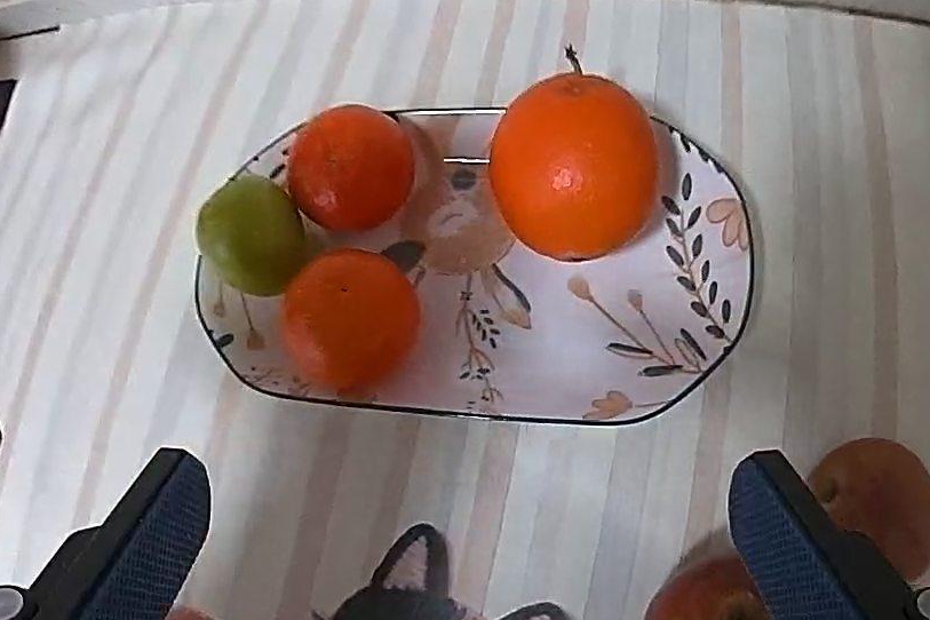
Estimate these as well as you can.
how far between the patterned plate at [525, 335] and the orange at [347, 309]
Answer in a sentence. -> The orange at [347, 309] lies at a distance from the patterned plate at [525, 335] of about 8.6 centimetres.
What's the orange at [347, 309]'s width? Answer in a sentence. -> The width across the orange at [347, 309] works out to 6.2 centimetres.
